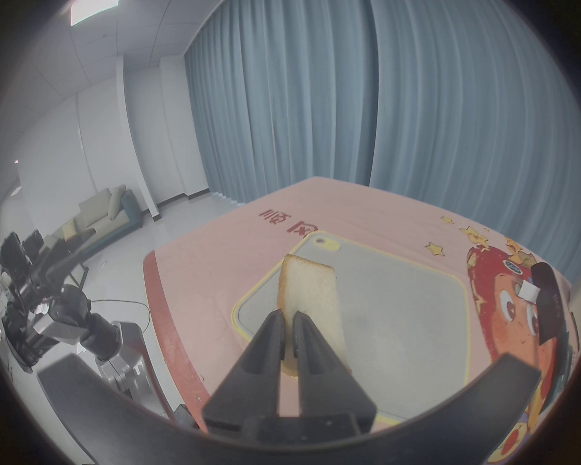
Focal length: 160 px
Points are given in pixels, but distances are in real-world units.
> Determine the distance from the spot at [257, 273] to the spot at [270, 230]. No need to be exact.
4 in
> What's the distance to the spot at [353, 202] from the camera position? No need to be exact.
15 in
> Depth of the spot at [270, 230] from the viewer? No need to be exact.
12 in
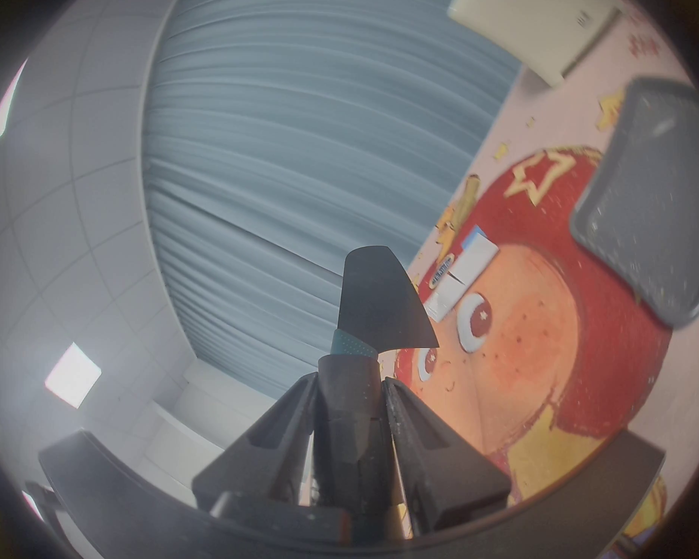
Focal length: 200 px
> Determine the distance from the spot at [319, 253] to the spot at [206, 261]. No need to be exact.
41 in
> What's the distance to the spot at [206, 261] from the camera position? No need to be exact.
55 in
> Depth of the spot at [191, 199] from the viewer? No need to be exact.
42 in
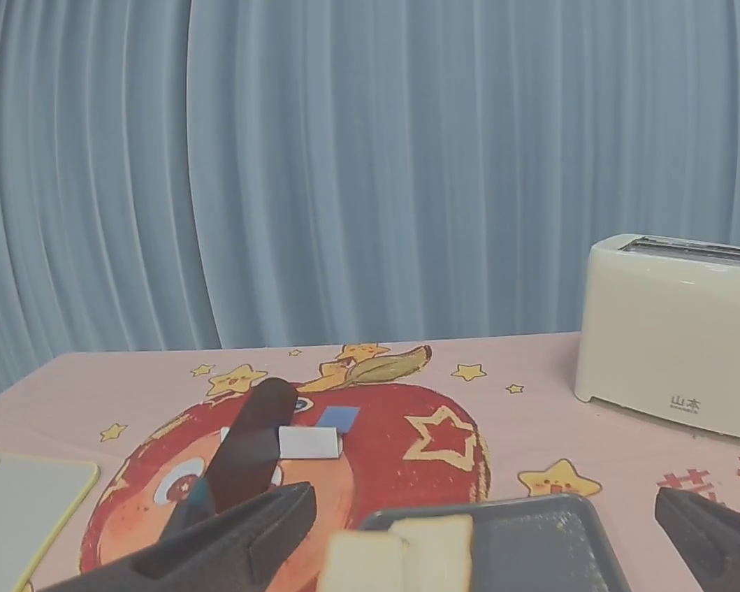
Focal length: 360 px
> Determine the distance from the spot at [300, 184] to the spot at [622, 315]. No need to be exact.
37 in
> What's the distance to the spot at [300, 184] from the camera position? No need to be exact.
41 in
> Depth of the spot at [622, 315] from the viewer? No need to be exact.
10 in
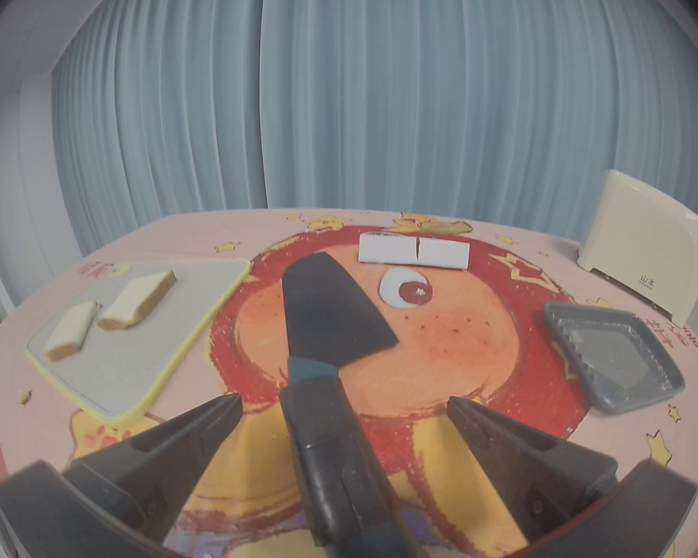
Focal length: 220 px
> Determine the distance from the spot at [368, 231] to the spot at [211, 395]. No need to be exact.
11 in
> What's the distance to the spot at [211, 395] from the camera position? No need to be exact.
4 in
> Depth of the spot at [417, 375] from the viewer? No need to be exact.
4 in
